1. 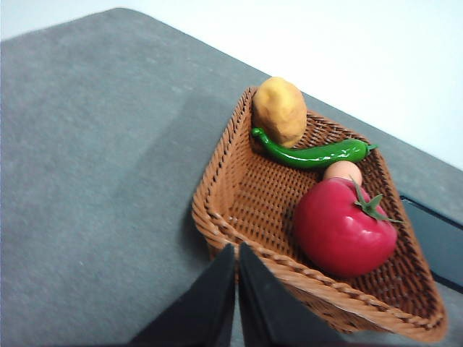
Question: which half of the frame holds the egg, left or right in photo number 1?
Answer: Right

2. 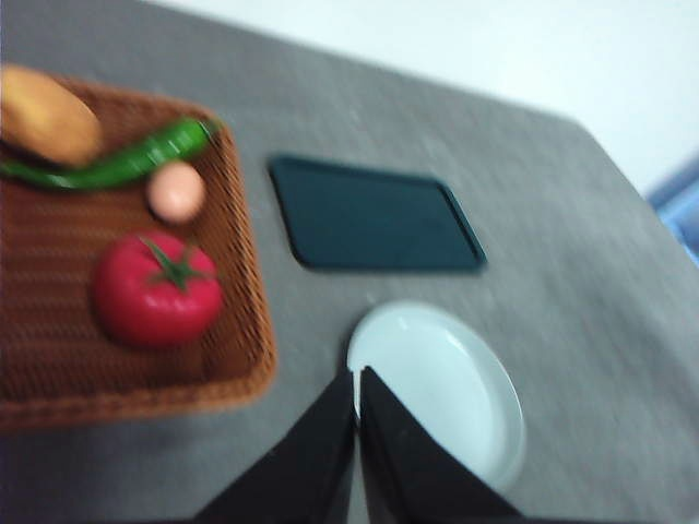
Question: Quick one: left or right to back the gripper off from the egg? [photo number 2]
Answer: Right

